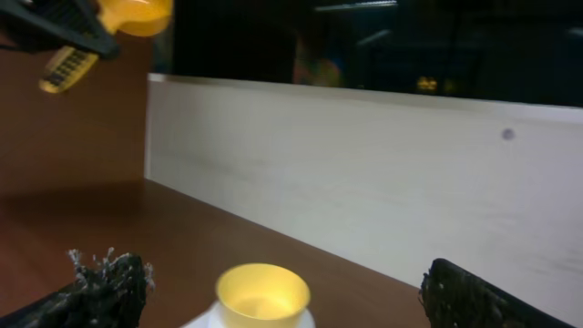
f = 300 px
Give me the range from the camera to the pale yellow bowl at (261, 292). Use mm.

435

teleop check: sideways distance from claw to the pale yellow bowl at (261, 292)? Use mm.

42 left

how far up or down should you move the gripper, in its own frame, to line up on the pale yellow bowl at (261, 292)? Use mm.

281 down

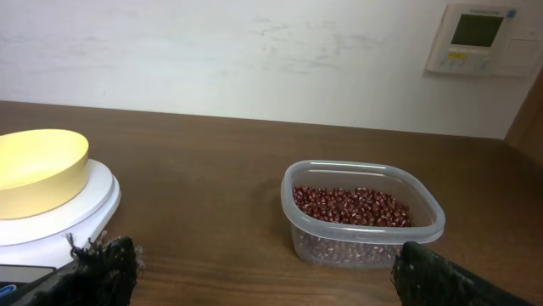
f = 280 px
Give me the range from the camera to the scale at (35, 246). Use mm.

261

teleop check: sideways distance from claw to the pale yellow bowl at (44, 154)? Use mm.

275 left

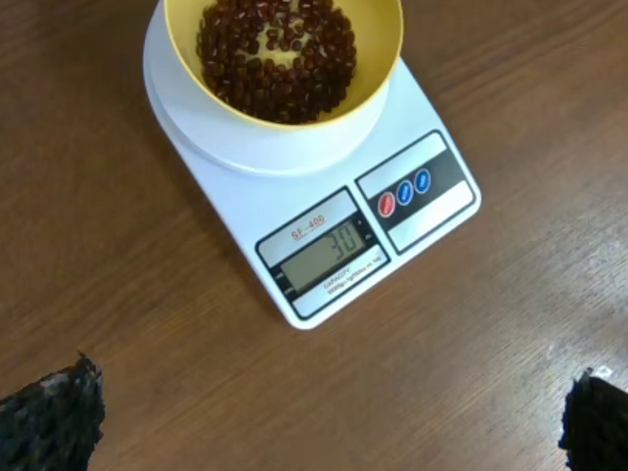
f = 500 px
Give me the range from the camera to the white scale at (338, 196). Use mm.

309

